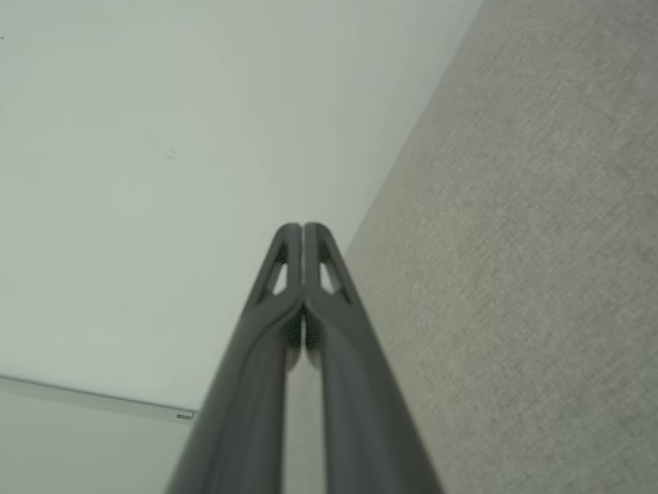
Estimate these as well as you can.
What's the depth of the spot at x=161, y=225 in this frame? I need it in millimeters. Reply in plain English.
Seen from the camera, the spot at x=161, y=225 lies at a depth of 696 millimeters.
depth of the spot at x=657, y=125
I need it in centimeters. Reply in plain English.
From the lens, the spot at x=657, y=125 is about 17.4 centimeters away.
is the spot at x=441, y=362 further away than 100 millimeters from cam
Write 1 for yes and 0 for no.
1
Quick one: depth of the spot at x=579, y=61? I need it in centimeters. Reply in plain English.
The camera sees the spot at x=579, y=61 at a depth of 21.7 centimeters.
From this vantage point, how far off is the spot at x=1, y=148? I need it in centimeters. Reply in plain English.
Looking through the camera, the spot at x=1, y=148 is about 59.6 centimeters away.
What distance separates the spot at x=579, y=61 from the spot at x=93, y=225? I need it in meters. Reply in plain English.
The spot at x=579, y=61 and the spot at x=93, y=225 are 0.690 meters apart.
